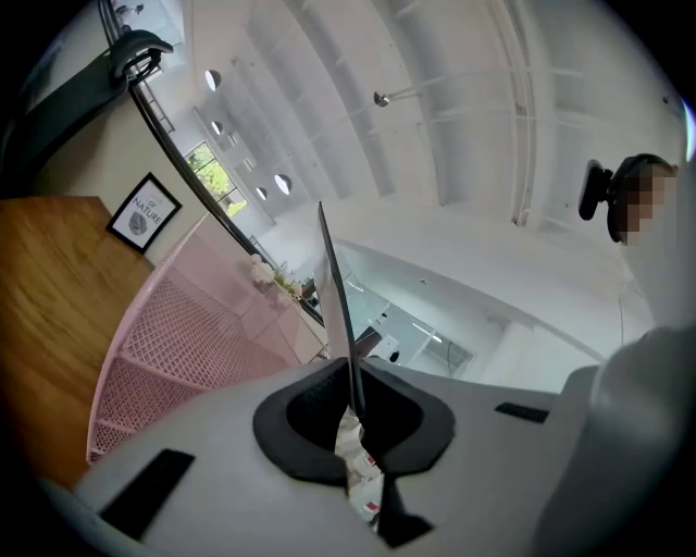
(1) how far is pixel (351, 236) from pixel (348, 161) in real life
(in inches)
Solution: It comes to 73.7 in.
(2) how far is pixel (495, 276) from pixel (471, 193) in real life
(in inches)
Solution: It comes to 57.0 in.
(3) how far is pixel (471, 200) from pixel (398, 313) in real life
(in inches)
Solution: It comes to 104.6 in.
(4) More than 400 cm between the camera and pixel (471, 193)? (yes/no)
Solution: no
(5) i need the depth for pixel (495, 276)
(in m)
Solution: Roughly 1.326 m.
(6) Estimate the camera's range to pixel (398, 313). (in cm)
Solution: Close to 361.7 cm.
